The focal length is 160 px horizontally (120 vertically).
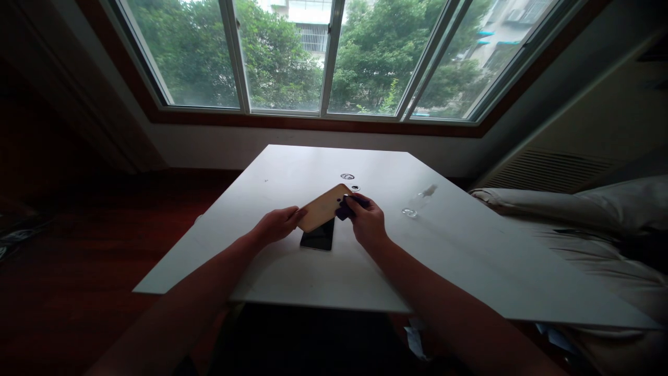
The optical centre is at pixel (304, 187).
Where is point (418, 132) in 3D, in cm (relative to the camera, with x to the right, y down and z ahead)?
(125.0, -79.6, 178.6)

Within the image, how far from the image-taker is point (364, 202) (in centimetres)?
38.2

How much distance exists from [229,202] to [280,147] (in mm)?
658

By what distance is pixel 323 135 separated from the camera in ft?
5.590

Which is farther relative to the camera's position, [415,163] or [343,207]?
[415,163]

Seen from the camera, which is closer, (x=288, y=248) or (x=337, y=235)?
(x=288, y=248)

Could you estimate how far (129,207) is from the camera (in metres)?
1.615

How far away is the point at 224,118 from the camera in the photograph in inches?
60.73

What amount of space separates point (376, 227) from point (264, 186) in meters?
0.428

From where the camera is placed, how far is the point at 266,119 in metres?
1.585

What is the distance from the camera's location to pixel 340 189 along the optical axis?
1.249 feet

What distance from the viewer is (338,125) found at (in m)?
1.636

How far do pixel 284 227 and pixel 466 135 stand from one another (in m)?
2.520

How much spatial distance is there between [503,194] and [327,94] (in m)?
1.627

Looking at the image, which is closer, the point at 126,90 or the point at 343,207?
the point at 343,207

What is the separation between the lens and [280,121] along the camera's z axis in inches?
62.28

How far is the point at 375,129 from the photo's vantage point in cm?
175.4

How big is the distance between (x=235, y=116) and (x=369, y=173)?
1.468 meters

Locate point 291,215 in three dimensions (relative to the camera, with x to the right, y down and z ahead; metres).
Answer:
(-0.030, 0.085, 0.362)

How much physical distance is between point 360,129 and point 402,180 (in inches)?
50.15

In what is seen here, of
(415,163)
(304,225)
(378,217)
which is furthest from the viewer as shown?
(415,163)

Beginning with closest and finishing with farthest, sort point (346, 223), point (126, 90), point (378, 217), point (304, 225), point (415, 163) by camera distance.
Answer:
point (378, 217), point (304, 225), point (346, 223), point (415, 163), point (126, 90)

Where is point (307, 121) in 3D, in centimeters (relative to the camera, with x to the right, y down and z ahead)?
(2.8, -84.5, 157.9)
